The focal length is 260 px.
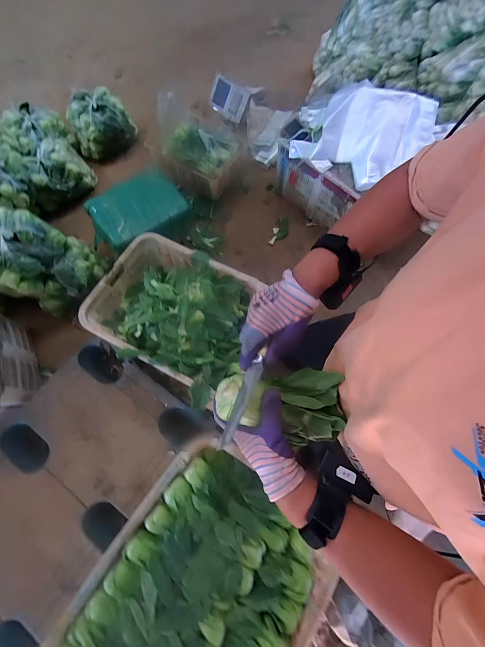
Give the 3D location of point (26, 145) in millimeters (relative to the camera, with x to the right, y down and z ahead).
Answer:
(-1106, -914, 1345)

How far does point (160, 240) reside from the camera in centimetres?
108.9

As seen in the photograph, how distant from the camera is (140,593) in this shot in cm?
62.2

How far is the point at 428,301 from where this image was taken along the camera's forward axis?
21.4 centimetres

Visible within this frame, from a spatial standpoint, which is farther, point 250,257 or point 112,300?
point 250,257

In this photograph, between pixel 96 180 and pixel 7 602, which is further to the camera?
pixel 96 180

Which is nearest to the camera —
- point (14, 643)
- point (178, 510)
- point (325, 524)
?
point (325, 524)

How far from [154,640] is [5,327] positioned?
3.834 ft

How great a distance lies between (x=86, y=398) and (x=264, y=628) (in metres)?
0.938

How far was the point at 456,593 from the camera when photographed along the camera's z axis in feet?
0.733

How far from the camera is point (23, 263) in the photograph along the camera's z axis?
105.2 centimetres

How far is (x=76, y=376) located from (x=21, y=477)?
1.316 feet

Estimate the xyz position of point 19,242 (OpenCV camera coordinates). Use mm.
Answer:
(-880, -319, 1037)

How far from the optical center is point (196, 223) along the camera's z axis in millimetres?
1546

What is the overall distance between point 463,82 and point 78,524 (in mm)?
2547

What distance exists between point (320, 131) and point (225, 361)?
1149 millimetres

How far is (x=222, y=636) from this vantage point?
0.608 m

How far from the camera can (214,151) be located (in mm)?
1325

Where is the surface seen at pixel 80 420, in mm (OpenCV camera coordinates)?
(-653, 390, 1057)

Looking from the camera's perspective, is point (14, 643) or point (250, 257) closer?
point (14, 643)

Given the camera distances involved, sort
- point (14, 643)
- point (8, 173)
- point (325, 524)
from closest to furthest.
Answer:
point (325, 524) < point (14, 643) < point (8, 173)

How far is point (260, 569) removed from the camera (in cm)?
64.4

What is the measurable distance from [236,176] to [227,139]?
0.630 ft
